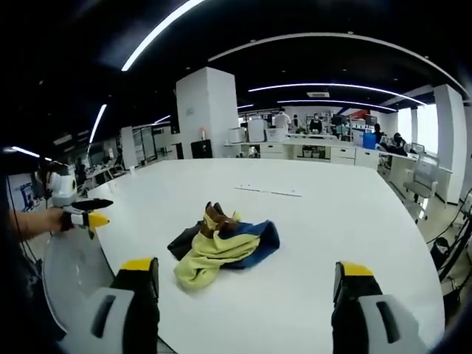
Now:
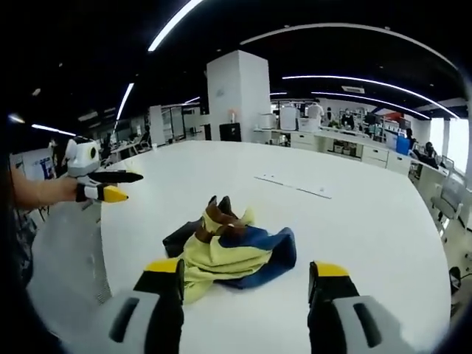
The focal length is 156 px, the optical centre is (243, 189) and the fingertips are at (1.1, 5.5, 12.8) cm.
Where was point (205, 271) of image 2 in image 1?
[212, 258]
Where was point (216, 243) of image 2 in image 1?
[217, 237]
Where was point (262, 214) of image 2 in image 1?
[246, 215]
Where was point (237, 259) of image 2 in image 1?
[235, 244]
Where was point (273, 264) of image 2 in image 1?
[263, 246]
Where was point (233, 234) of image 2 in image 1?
[228, 229]
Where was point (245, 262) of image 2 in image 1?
[241, 247]
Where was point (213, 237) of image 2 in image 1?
[214, 231]
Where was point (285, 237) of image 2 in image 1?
[268, 224]
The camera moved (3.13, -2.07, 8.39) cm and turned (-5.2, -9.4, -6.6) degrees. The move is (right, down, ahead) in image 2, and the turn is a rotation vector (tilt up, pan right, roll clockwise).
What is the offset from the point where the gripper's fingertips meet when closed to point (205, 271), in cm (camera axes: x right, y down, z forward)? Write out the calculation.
In image 1: (212, 258)
Lens distortion: too large to triangulate
Estimated depth ≈ 21.0 cm
Right of the camera ≈ -5.8 cm
Down from the camera ≈ 12.4 cm
From the fingertips = (right, down, depth) − fingertips = (-5.8, 12.4, 21.0) − (1.1, 5.5, 12.8) = (-6.9, 6.9, 8.2) cm
Between the fingers? no
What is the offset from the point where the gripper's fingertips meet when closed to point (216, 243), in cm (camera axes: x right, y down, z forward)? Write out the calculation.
In image 1: (217, 237)
Lens distortion: small
With the camera's turn undone = (217, 237) rotated by (5.2, 9.4, 6.6) degrees = (239, 220)
Disparity in x = 239 − 216 = 23 px
Pixels from centre = 239 − 243 = -4 px
Depth = (focal length × move right − pixels from centre × move ahead) / disparity = (156 × 3.13 − (-4) × 8.39) / 23 = (488.28 − (-33.56)) / 23 = 521.84 / 23 = 22.7 cm
Right of the camera ≈ -4.1 cm
Down from the camera ≈ 8.3 cm
From the fingertips = (right, down, depth) − fingertips = (-4.1, 8.3, 22.7) − (1.1, 5.5, 12.8) = (-5.2, 2.8, 9.9) cm
Between the fingers? no
